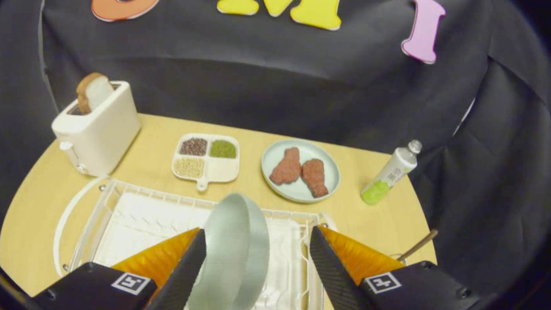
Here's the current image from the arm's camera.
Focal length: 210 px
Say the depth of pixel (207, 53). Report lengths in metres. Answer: 0.517 m
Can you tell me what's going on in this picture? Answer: A gripper with black and orange fingers is at a plate in a white rack, on a wooden table that also holds a toaster, a sectioned dish, a bottle and a plate of brown meat-like pieces.
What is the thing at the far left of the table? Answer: A toaster with bread in it
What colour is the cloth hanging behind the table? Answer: Black
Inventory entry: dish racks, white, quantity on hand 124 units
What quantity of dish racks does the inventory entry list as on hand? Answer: 124 units
